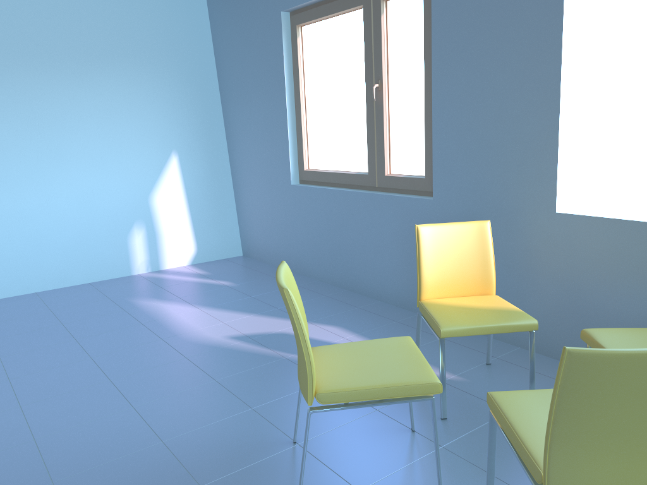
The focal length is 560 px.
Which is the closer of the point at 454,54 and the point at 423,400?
the point at 423,400

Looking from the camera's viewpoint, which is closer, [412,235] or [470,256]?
[470,256]

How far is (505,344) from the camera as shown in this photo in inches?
114

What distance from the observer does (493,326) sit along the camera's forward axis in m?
2.14

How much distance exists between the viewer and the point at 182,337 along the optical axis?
10.5 feet

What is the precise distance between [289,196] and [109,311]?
1.57 meters

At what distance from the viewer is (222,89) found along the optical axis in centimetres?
502

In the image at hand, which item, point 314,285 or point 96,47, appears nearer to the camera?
point 314,285

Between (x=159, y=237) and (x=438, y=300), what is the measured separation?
9.84 feet

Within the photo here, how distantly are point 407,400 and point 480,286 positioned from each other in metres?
0.97

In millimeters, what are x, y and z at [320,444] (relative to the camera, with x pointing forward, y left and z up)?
(2074, 13, -747)

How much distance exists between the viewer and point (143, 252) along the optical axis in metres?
4.71

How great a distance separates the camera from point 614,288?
2.40 metres

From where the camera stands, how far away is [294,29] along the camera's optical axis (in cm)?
408

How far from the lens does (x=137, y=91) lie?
4647 mm

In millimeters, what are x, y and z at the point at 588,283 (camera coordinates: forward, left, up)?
(2495, -1180, -184)

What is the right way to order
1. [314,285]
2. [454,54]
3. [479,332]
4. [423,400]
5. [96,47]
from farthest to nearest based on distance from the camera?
1. [96,47]
2. [314,285]
3. [454,54]
4. [479,332]
5. [423,400]

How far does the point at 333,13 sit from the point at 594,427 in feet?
10.5

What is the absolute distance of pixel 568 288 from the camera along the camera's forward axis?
258 cm

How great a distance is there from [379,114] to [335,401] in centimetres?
223

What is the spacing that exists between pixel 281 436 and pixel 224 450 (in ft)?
0.72

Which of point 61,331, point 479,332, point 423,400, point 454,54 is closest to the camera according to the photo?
point 423,400

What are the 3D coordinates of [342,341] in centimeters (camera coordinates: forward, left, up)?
(303, -10, -54)
